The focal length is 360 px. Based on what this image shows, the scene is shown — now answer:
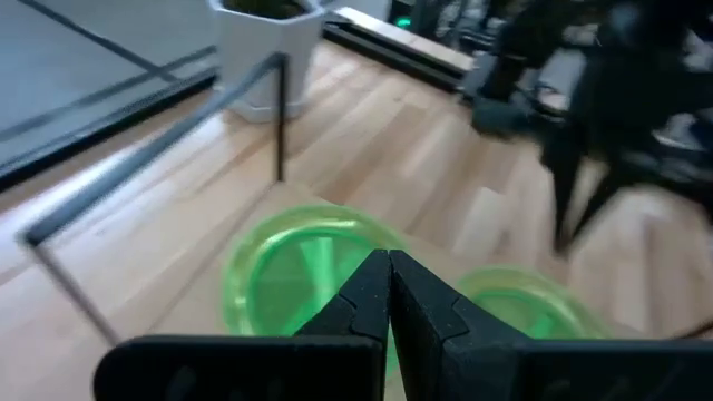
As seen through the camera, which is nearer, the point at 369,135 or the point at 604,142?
the point at 604,142

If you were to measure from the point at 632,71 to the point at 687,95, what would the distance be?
2.8 cm

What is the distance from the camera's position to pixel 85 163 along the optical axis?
39.6cm

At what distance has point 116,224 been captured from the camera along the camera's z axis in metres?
0.35

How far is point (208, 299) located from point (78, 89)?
204.6cm

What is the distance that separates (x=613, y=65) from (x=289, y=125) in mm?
391

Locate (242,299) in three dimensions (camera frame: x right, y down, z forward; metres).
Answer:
(-0.087, 0.071, 0.270)

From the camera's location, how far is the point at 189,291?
1.063ft

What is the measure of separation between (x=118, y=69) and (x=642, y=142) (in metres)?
2.38

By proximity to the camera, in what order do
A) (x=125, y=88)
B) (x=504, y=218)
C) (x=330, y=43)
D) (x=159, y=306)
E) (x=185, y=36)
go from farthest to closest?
(x=185, y=36) > (x=125, y=88) > (x=330, y=43) > (x=504, y=218) > (x=159, y=306)

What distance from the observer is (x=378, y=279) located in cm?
8.2

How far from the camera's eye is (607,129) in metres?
0.23

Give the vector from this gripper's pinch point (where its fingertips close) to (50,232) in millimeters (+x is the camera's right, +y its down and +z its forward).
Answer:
(-136, -7, 37)

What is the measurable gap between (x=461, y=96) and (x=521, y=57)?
0.11 meters

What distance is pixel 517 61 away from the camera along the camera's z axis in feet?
1.89

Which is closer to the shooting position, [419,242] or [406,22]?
[419,242]

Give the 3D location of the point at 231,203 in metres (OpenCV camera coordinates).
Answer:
(-0.141, -0.001, 0.398)

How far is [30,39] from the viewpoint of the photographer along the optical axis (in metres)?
1.97

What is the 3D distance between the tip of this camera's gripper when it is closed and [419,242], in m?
0.31

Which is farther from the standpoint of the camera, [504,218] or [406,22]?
[406,22]

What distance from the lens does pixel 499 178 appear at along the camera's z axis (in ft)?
1.69

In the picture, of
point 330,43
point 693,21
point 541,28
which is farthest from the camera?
point 330,43

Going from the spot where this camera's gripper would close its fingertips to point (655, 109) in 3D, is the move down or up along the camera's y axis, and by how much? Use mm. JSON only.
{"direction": "up", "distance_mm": 71}

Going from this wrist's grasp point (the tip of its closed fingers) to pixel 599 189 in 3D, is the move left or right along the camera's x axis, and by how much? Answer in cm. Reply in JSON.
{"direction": "right", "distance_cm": 15.8}

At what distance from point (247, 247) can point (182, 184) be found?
0.529 feet

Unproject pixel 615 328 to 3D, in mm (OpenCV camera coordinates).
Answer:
(274, 133, 381)

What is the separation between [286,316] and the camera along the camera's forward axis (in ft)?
0.90
